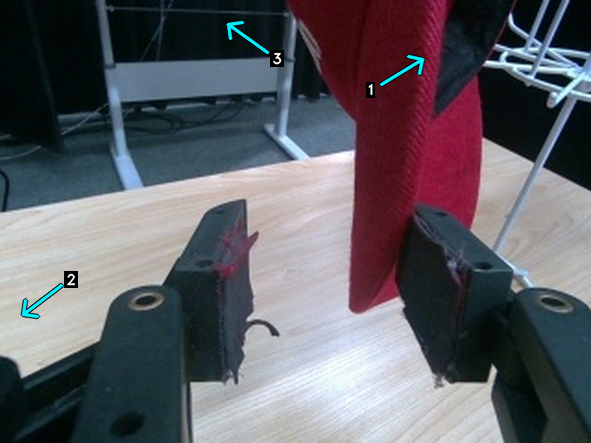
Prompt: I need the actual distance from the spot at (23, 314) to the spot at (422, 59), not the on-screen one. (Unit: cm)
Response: 33.3cm

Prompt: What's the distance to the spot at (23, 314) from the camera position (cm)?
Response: 29.7cm

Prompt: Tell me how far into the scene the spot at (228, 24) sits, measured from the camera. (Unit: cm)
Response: 179.7cm

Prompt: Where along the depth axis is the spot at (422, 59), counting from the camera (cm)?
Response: 8.2cm

